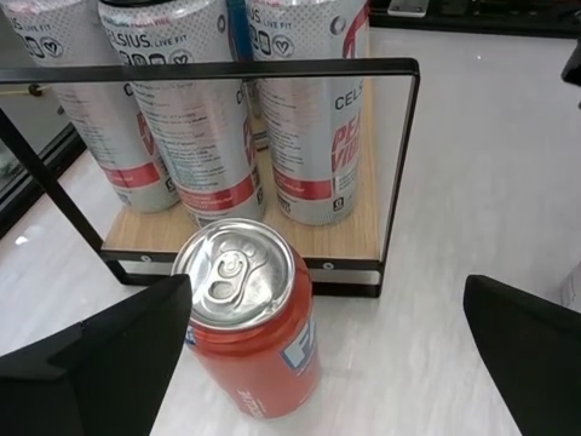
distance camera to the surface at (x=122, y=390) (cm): 7
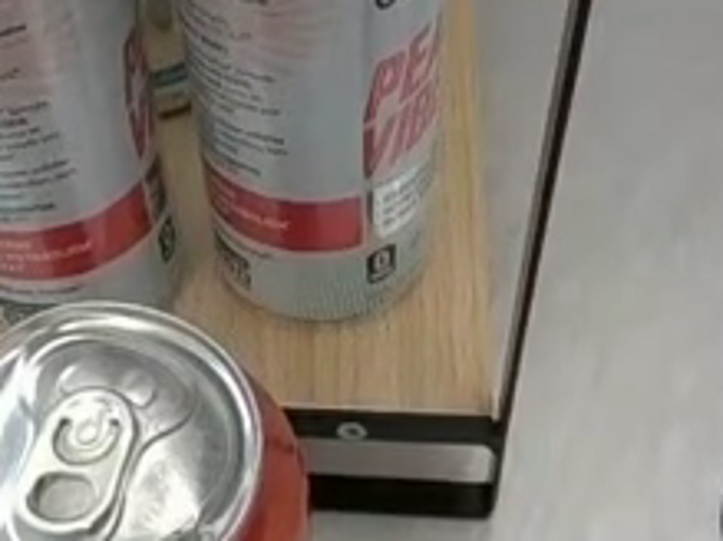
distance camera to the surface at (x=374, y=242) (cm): 25
